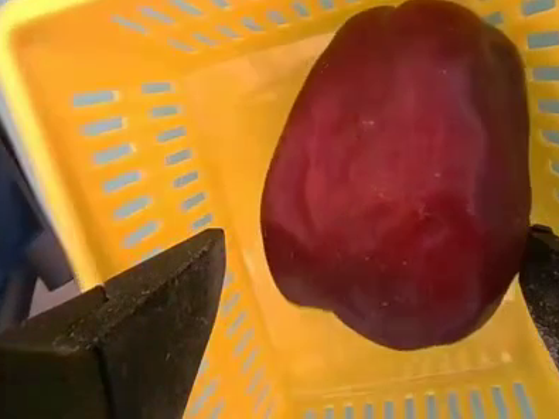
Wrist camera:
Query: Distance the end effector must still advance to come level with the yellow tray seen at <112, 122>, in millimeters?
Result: 29 millimeters.
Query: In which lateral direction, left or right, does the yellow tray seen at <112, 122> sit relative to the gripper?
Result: Left.
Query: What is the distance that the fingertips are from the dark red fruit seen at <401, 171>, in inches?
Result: 1.1 inches.
